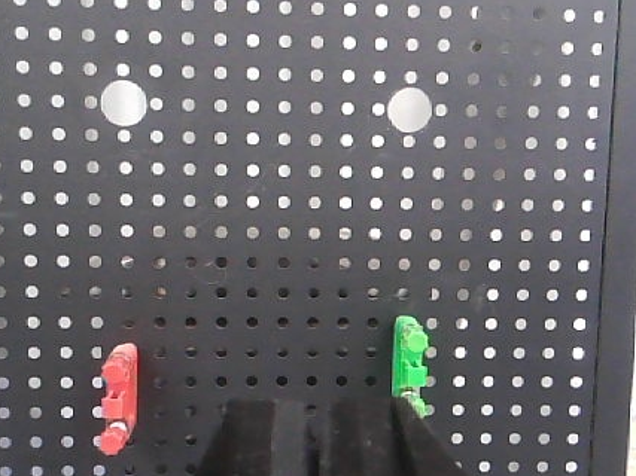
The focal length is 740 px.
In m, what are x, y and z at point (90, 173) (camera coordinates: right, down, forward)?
(-0.116, -0.033, 0.377)

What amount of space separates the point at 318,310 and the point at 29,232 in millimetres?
154

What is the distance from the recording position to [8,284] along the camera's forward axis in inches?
14.91

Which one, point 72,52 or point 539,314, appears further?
point 539,314

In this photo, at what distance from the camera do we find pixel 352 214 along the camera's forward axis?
1.282 ft

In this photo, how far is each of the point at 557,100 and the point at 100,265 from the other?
0.256 metres

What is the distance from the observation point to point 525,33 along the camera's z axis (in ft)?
1.283

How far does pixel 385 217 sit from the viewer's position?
392 millimetres

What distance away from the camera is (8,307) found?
38.0cm

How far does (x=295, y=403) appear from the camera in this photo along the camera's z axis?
10.6 centimetres

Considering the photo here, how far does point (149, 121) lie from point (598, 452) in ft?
1.012

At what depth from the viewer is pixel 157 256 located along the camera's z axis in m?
0.385

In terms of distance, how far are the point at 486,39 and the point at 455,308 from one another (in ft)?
0.469

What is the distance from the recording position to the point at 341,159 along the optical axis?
0.387 meters

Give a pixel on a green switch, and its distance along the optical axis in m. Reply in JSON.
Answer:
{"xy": [410, 365], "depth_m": 0.374}

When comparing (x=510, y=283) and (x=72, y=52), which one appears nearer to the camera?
(x=72, y=52)

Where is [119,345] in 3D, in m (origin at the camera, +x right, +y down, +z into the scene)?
(-0.104, 0.057, 0.387)
